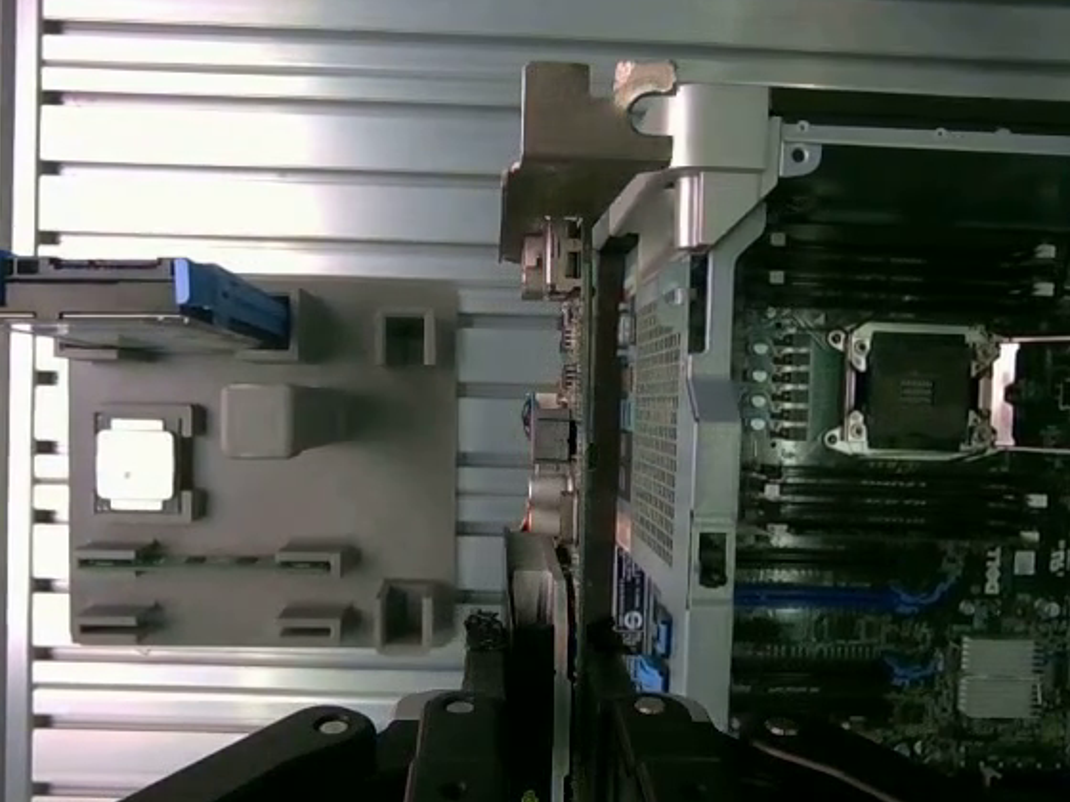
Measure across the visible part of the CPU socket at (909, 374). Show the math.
True span: about 7.3 cm
Edges: (908, 457), (911, 325)
Span in pixels = sqrt((911 - 908)^2 + (457 - 325)^2) = 132 px
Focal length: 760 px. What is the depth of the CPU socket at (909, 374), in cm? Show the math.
Distance = focal length * true span / span in pixels = 760 * 7.3 / 132 = 42.0 cm
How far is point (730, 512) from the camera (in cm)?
26.6
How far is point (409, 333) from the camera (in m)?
0.405
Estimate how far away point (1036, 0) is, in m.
0.435
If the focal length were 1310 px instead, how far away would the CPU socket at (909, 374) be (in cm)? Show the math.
Distance = focal length * true span / span in pixels = 1310 * 7.3 / 132 = 72.4 cm
